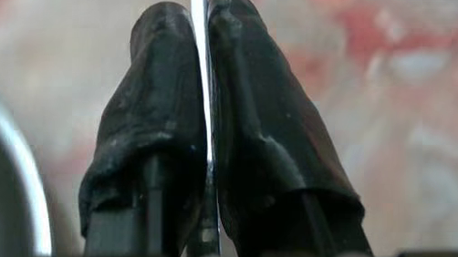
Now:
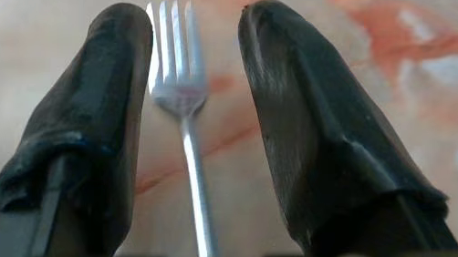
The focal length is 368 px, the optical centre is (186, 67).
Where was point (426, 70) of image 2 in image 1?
[393, 66]
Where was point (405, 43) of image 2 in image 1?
[378, 43]
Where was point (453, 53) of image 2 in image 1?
[420, 52]
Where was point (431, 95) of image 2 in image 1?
[393, 87]
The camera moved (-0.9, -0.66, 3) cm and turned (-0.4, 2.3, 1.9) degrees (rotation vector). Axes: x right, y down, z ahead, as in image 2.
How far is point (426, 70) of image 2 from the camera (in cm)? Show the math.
In image 1: (393, 66)
Lens distortion: small
With the camera's turn undone = (393, 66) rotated by (0.4, -2.3, -1.9) degrees = (374, 57)
Parallax in x = 374 − 426 = -52 px
Pixels from centre = 374 − 186 = 188 px
Depth = (focal length × move right − pixels from centre × move ahead) ÷ parallax = (368 × (-0.9) − 188 × 3) ÷ (-52) = (-331.2 − 564) ÷ (-52) = -895.2 ÷ (-52) = 17.2 cm
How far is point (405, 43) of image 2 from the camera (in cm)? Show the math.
In image 1: (378, 43)
Lens distortion: small
With the camera's turn undone = (378, 43) rotated by (0.4, -2.3, -1.9) degrees = (359, 35)
Parallax in x = 359 − 405 = -46 px
Pixels from centre = 359 − 186 = 173 px
Depth = (focal length × move right − pixels from centre × move ahead) ÷ parallax = (368 × (-0.9) − 173 × 3) ÷ (-46) = (-331.2 − 519) ÷ (-46) = -850.2 ÷ (-46) = 18.5 cm
